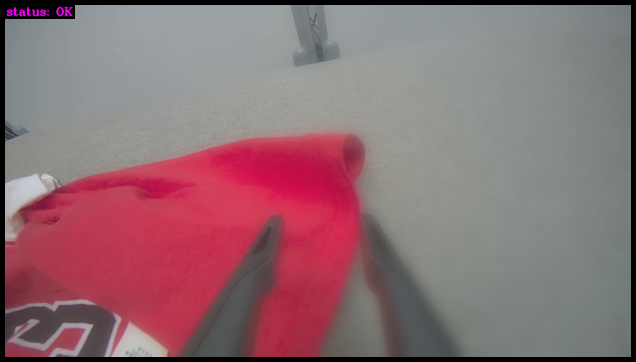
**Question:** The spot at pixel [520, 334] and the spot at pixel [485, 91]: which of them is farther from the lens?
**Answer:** The spot at pixel [485, 91]

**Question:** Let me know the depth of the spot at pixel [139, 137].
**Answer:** 10.3 inches

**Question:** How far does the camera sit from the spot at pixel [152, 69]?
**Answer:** 23.9 inches

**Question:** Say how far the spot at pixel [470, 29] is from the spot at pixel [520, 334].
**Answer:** 26.3 inches

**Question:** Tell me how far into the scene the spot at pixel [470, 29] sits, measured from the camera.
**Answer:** 21.7 inches

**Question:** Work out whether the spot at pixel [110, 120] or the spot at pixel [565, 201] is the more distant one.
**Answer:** The spot at pixel [110, 120]

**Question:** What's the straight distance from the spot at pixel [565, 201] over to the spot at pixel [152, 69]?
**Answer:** 31.4 inches

